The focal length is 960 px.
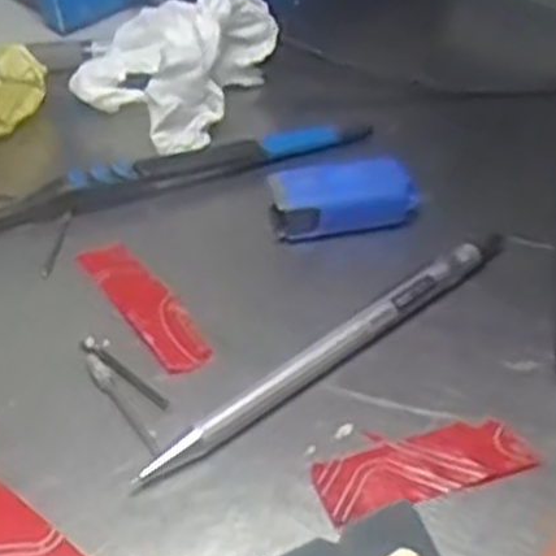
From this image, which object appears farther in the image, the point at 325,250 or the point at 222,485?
the point at 325,250

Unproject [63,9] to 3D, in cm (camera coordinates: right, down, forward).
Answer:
(-9.6, -12.0, 43.4)

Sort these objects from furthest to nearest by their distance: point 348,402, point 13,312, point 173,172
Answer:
point 173,172
point 13,312
point 348,402

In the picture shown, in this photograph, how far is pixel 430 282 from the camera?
0.29 meters

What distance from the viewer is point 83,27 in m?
0.44

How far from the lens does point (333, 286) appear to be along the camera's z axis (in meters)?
0.30

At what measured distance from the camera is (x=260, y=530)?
0.23m

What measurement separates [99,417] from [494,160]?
0.17 m

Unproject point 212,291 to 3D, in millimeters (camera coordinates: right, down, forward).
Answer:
(-21, 4, 302)

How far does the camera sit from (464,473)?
0.800 feet

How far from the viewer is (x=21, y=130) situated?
0.38m

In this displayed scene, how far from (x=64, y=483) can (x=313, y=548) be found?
0.377 feet

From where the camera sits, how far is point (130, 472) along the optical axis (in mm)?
246

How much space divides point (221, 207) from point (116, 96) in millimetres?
72

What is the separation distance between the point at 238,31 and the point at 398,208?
0.11m

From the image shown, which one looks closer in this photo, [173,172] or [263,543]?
[263,543]

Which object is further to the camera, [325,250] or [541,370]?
[325,250]

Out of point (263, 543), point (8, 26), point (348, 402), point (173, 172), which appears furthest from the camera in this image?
point (8, 26)

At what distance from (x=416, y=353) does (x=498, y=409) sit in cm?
2.9

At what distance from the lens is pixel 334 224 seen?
318mm

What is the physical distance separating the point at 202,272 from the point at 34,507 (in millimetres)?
102

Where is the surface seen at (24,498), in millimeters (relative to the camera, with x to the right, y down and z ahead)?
(-65, 57, 240)

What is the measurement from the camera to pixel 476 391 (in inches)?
10.53
